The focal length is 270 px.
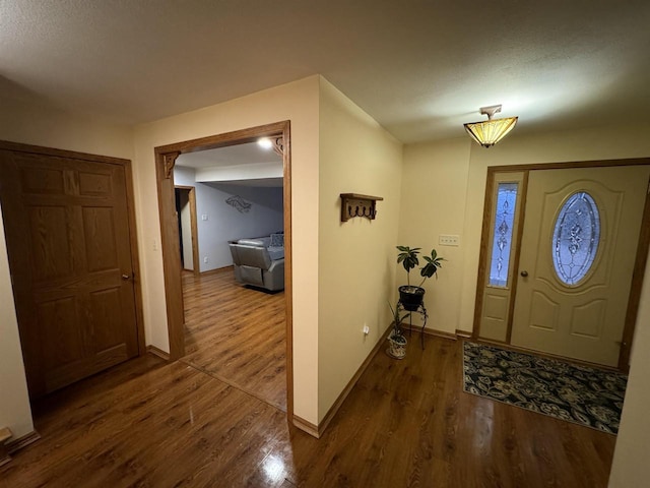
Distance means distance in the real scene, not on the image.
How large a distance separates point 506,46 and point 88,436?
337 centimetres

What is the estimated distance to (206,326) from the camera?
346 centimetres

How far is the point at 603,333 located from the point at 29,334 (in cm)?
507

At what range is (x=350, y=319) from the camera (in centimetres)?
223

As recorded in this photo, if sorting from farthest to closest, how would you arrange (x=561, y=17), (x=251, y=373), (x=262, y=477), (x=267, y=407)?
(x=251, y=373) > (x=267, y=407) > (x=262, y=477) > (x=561, y=17)

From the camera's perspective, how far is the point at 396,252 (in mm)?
3412

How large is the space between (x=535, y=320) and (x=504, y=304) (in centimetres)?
32

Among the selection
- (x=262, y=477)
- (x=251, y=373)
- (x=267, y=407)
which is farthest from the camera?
(x=251, y=373)

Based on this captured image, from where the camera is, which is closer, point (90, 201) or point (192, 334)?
point (90, 201)

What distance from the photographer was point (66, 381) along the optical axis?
89.1 inches

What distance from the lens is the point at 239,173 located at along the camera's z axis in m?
5.10

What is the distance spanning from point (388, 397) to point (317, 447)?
2.51ft

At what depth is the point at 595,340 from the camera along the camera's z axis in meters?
2.65

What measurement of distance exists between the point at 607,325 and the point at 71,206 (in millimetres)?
5025

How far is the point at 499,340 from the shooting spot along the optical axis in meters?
3.07

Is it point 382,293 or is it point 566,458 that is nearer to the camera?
point 566,458

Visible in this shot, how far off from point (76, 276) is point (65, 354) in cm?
66

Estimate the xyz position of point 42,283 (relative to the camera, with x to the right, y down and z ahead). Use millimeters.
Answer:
(-2222, 307, 2084)

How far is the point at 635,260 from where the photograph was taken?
2.46 m

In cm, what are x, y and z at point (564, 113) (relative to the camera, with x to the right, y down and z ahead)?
(190, -104, 211)

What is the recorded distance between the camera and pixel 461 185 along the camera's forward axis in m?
2.96

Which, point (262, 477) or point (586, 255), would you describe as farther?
point (586, 255)

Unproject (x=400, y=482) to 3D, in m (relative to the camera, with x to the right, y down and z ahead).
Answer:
(0.44, 1.38, 1.53)
